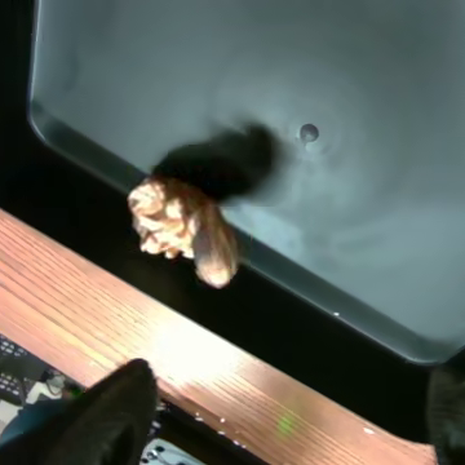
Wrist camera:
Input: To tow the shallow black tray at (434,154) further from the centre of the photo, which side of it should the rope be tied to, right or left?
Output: Right
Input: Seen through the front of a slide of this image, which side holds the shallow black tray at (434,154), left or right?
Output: Right
